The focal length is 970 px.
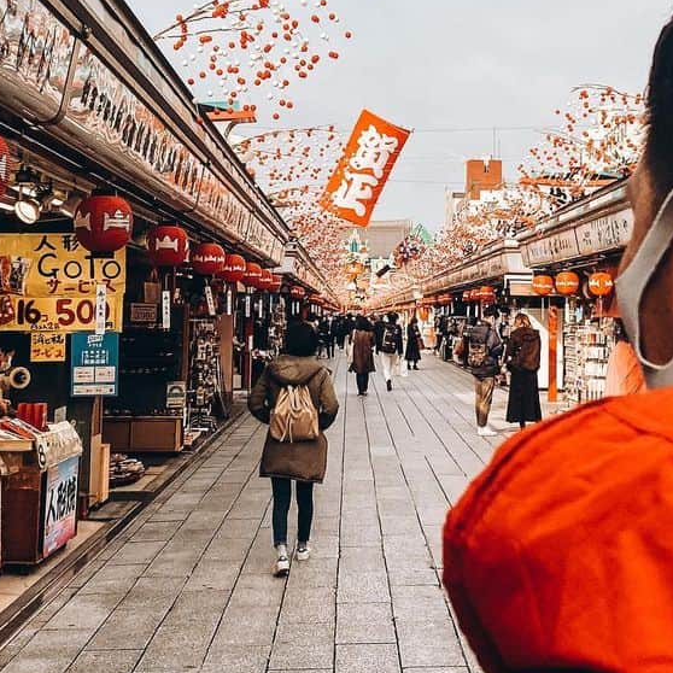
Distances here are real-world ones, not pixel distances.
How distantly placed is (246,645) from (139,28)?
15.4 feet

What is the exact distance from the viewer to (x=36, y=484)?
891cm

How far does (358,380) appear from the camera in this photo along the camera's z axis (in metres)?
27.0

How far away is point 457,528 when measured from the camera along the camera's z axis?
90 cm

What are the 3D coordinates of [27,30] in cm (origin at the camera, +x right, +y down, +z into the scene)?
(-157, -157, 501)

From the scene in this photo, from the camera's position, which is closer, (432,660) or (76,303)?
(432,660)

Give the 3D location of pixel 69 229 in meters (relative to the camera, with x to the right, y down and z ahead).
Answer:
(-2.81, -1.15, 10.58)

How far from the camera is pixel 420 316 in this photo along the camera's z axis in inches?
2817

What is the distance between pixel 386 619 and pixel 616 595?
713cm

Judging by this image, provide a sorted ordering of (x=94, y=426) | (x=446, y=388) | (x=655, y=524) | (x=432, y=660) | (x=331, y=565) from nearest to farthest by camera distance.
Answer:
(x=655, y=524) < (x=432, y=660) < (x=331, y=565) < (x=94, y=426) < (x=446, y=388)

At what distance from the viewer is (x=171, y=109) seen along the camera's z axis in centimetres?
904

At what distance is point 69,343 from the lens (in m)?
10.6

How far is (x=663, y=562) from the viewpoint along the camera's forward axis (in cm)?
79

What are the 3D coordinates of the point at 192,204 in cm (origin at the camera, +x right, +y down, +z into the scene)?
(-157, -147, 1081)

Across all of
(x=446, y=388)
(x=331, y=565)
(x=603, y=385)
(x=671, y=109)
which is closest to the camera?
(x=671, y=109)

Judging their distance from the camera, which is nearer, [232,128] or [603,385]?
[603,385]

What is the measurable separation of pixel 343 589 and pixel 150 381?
25.9 ft

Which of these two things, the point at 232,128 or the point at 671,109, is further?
the point at 232,128

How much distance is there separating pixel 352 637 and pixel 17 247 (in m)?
4.96

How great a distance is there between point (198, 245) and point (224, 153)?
1.56 m

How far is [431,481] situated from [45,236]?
6.37m

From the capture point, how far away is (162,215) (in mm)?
11877

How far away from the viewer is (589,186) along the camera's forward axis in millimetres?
19120
